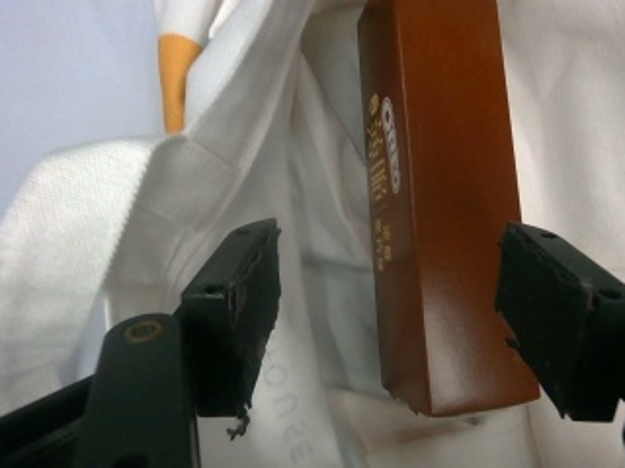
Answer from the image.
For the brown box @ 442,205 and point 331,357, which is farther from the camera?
point 331,357
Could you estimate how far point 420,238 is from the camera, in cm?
15.6 centimeters
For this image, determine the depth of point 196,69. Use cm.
16.0 centimeters
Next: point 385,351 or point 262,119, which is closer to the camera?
point 262,119
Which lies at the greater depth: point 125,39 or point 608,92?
point 125,39
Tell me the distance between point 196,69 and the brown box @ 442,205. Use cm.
10.5 centimeters
